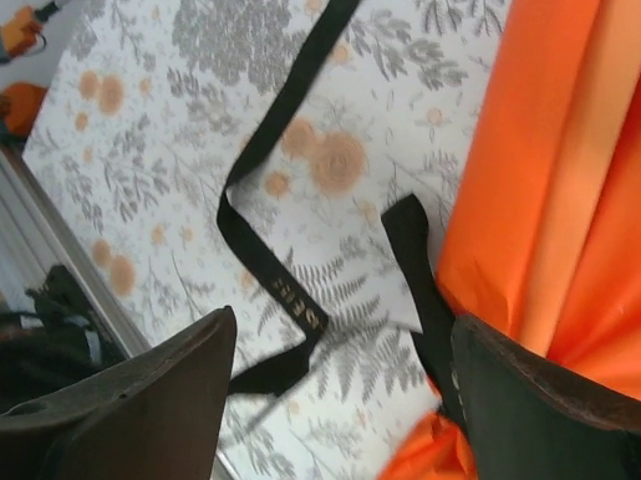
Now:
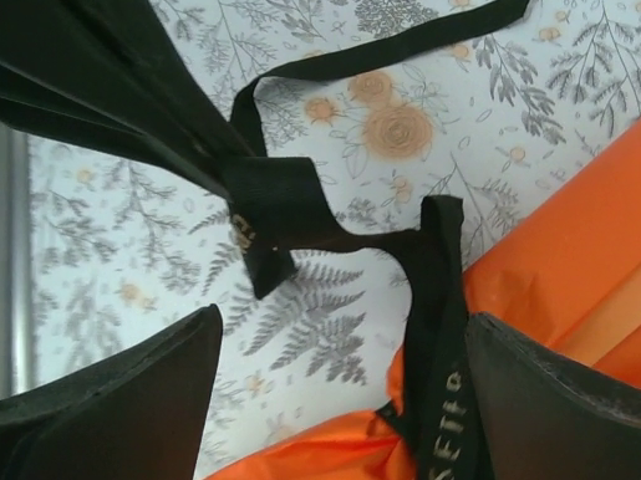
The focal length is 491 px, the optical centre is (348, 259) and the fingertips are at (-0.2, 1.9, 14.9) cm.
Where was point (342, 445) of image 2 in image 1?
[422, 451]
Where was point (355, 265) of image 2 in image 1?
[371, 293]
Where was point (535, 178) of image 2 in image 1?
[461, 129]
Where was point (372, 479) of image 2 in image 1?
[447, 471]
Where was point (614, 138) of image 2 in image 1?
[500, 41]
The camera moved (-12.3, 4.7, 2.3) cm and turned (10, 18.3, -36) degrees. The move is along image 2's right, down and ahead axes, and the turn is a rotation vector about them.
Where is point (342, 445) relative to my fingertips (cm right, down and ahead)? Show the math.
Match in image 1: (422, 451)
Lens distortion: small
Without the rotation = (422, 451) rotated by (-10, -18.3, 36) degrees = (98, 521)
Disparity in x = 98 - 342 = -244 px
Pixels from centre = 98 - 348 = -250 px
Depth = (focal length · move right - pixels from centre · move ahead) / disparity = (491 · (-12.3) - (-250) · 2.3) / (-244) = (-6039.3 - (-575)) / (-244) = -5464.3 / (-244) = 22.4 cm
Right of the camera = (x - centre x) · depth / focal length = (342 - 348) · 22.4 / 491 = -0.3 cm
Down from the camera = (y - centre y) · depth / focal length = (445 - 259) · 22.4 / 491 = 8.5 cm
Offset = (right, down, depth) - fingertips = (-0.3, 8.5, 22.4) - (-0.2, 1.9, 14.9) = (-0.1, 6.6, 7.5) cm
Between the fingers? no
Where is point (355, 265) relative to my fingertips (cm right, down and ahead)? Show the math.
Match in image 1: (371, 293)
Lens distortion: small
Without the rotation = (371, 293) rotated by (-10, -18.3, 36) degrees = (165, 337)
Disparity in x = 165 - 355 = -190 px
Pixels from centre = 165 - 348 = -183 px
Depth = (focal length · move right - pixels from centre · move ahead) / disparity = (491 · (-12.3) - (-183) · 2.3) / (-190) = (-6039.3 - (-420.9)) / (-190) = -5618.4 / (-190) = 29.6 cm
Right of the camera = (x - centre x) · depth / focal length = (355 - 348) · 29.6 / 491 = 0.4 cm
Down from the camera = (y - centre y) · depth / focal length = (265 - 259) · 29.6 / 491 = 0.4 cm
Offset = (right, down, depth) - fingertips = (0.4, 0.4, 29.6) - (-0.2, 1.9, 14.9) = (0.6, -1.5, 14.7) cm
Between the fingers? no
